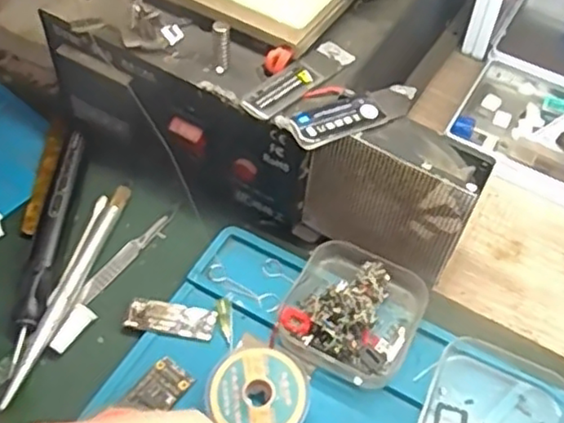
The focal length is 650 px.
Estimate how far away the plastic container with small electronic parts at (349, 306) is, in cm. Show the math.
Endpoints: (287, 294), (408, 350)
Actual size ≈ 6.6 cm
Size in the image = sqrt((408 - 287)^2 + (350 - 294)^2) = 133 px
Depth = focal length * actual size / size in the image = 650 * 6.6 / 133 = 32.3 cm
